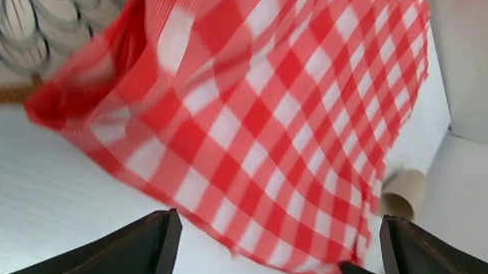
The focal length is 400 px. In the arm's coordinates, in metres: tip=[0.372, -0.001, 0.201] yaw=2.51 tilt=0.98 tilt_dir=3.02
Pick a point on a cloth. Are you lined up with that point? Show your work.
Cloth: at (247, 93)
Going straight down, the gripper lands at: (79, 133)
Offset right in the image ≈ 0.167 m
Offset up in the image ≈ -0.013 m (as if seen from straight overhead; perspective puts the point's pixel above the landing spot)
Image right, in the arm's axes = (cos(yaw), sin(yaw)) = (cos(2.51), sin(2.51)) = (-0.807, 0.590)
Image up, in the arm's axes = (-sin(yaw), cos(yaw)) = (-0.590, -0.807)
Move = offset right × image right + offset up × image up = 0.167 × (-0.807, 0.590) + (-0.013) × (-0.590, -0.807) = (-0.127, 0.109) m
Target = tip + move = (0.372, -0.001) + (-0.127, 0.109) = (0.245, 0.108) m
Length of the move = √((-0.127)² + 0.109²) = 0.167 m
Lined up (within 0.02 m)? 0.167 ≥ 0.02, so no
